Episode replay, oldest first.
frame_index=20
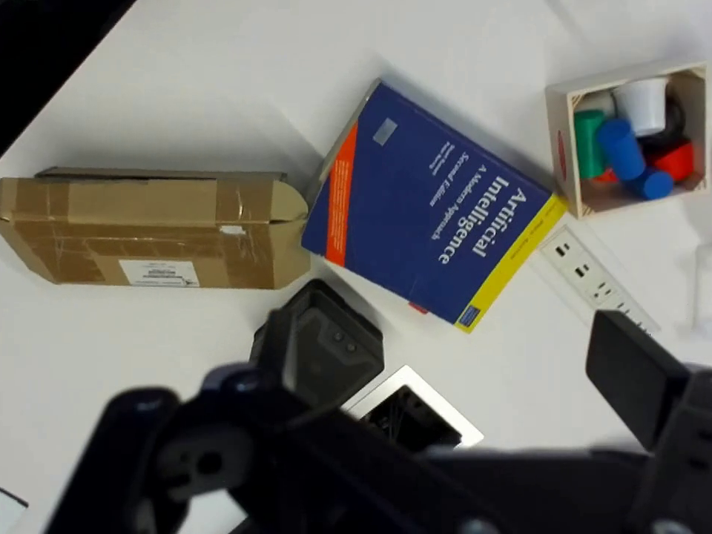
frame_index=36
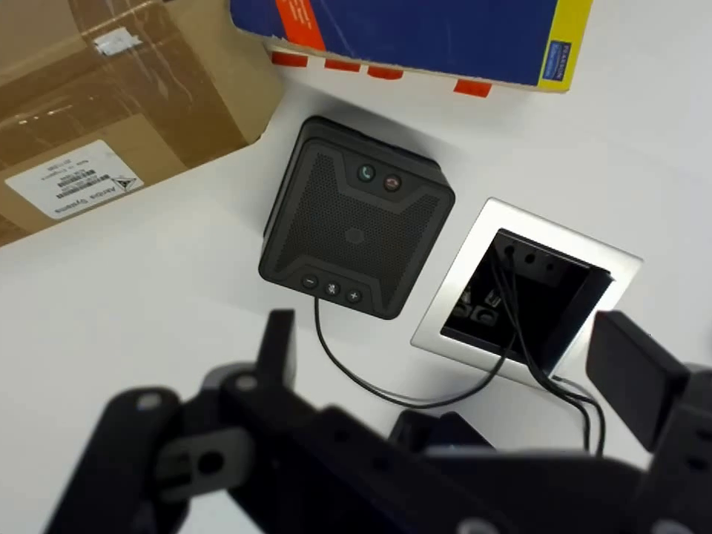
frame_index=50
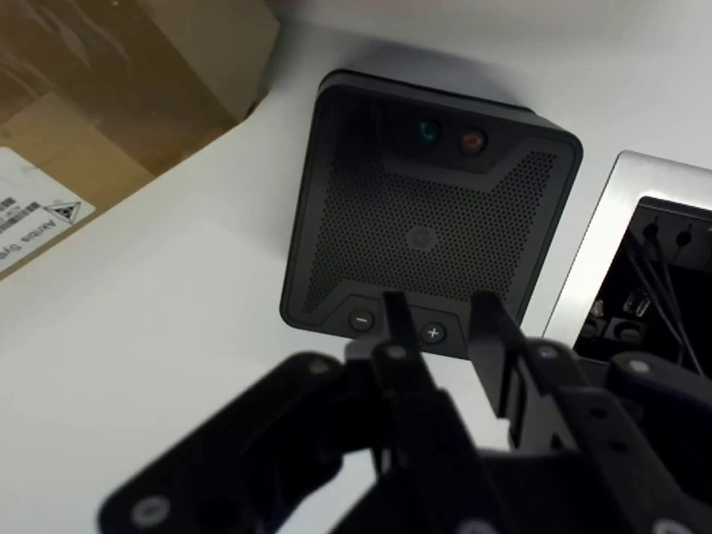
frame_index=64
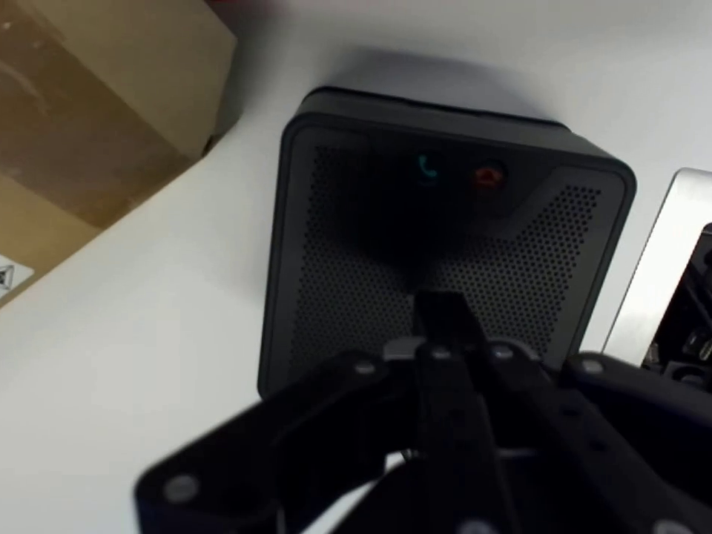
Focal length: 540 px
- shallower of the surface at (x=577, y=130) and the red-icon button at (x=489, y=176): the red-icon button at (x=489, y=176)
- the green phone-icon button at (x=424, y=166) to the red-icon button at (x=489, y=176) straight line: 0.022 m
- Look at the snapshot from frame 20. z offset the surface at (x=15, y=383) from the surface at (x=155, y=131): 0.117 m
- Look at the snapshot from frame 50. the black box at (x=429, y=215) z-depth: 0.245 m
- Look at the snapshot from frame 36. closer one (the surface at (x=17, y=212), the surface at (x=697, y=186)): the surface at (x=17, y=212)
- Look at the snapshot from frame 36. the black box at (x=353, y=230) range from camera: 0.398 m
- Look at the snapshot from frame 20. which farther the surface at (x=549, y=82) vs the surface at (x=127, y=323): the surface at (x=127, y=323)
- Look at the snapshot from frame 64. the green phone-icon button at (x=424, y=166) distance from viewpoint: 0.177 m
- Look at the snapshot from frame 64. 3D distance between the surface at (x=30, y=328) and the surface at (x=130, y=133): 0.165 m
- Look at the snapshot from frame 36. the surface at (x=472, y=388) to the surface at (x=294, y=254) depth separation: 0.167 m
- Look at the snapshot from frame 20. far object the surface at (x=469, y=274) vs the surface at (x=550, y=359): the surface at (x=550, y=359)
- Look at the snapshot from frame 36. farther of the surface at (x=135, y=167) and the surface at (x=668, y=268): the surface at (x=668, y=268)
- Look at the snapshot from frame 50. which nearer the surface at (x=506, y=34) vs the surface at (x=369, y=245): the surface at (x=369, y=245)
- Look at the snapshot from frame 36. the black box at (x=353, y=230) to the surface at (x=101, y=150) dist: 0.179 m
